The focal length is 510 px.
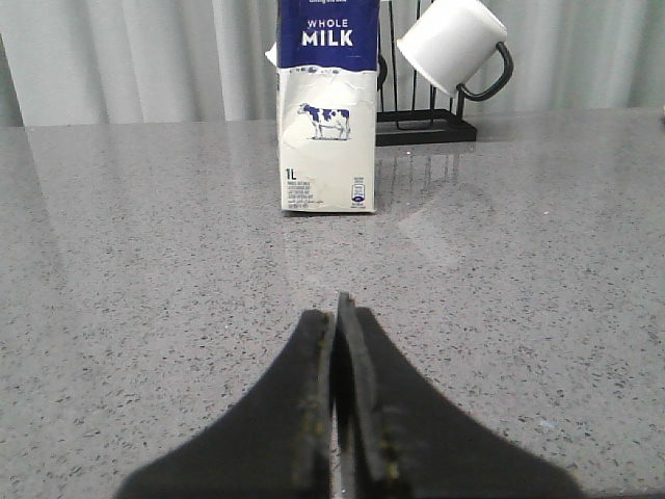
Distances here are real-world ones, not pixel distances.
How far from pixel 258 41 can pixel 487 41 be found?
0.344 m

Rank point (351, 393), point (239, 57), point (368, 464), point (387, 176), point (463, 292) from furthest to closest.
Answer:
point (239, 57)
point (387, 176)
point (463, 292)
point (351, 393)
point (368, 464)

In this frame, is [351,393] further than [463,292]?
No

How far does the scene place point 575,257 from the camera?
0.333m

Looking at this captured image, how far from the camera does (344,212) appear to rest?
1.359ft

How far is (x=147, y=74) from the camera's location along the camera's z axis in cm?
73.4

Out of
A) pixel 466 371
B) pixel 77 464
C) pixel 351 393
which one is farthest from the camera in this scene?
pixel 466 371

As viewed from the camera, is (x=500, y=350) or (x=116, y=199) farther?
(x=116, y=199)

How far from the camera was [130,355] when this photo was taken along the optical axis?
25.2 centimetres

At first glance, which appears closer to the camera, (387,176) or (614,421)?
(614,421)

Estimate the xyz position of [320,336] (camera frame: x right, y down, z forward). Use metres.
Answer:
(-0.003, 0.022, 0.104)

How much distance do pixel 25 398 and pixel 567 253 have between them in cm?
31.7

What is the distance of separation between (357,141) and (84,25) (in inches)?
21.62

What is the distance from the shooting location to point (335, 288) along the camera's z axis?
305 millimetres

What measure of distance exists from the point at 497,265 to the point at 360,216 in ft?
0.397

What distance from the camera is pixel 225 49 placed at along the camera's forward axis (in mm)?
725

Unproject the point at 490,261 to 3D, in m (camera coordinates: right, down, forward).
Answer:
(0.102, 0.023, 0.331)

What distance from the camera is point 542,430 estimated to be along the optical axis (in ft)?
0.661

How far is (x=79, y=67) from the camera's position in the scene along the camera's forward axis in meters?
0.735

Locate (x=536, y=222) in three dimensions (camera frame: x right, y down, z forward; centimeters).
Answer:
(15.3, -0.3, 38.4)

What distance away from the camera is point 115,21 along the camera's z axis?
715mm

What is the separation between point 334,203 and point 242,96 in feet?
1.352

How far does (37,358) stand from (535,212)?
1.142 feet
